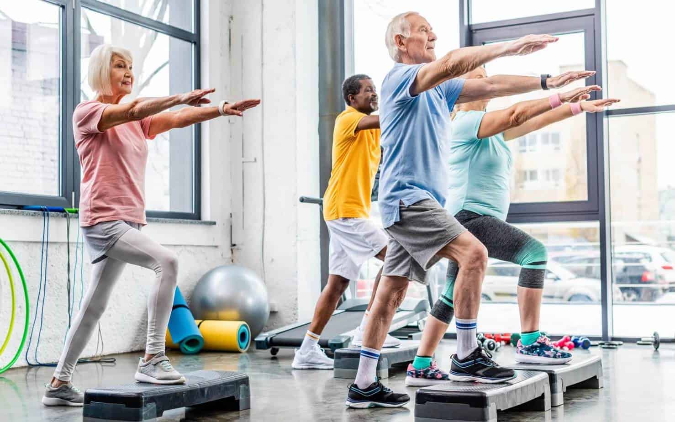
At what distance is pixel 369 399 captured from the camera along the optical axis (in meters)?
3.03

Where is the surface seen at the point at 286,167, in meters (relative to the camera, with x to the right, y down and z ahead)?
(-0.42, -0.35, 6.39)

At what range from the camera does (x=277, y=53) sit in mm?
6480

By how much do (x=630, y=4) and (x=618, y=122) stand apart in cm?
89

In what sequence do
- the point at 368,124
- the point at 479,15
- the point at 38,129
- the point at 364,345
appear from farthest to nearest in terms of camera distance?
the point at 479,15 → the point at 38,129 → the point at 368,124 → the point at 364,345

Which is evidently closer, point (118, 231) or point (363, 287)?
point (118, 231)

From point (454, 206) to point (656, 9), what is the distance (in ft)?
11.0

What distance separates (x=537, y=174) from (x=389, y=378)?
2.65 meters

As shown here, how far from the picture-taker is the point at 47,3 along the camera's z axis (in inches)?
203

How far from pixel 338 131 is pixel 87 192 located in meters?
1.48

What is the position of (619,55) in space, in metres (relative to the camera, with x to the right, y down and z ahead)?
(2.11, -1.17, 5.84)

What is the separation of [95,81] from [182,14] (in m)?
3.37

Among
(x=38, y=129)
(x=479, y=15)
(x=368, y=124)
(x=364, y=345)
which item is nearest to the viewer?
(x=364, y=345)

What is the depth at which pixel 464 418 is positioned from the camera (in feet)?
8.57

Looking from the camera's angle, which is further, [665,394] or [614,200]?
[614,200]

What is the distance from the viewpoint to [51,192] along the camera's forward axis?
16.7ft

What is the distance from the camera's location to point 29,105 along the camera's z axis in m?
4.99

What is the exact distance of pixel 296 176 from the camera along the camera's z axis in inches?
250

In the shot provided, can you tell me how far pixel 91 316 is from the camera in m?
3.26

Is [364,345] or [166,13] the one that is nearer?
[364,345]

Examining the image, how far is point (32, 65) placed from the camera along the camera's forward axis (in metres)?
5.03

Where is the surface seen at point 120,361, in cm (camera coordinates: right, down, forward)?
(-139, 97, 500)

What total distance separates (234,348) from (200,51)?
257cm
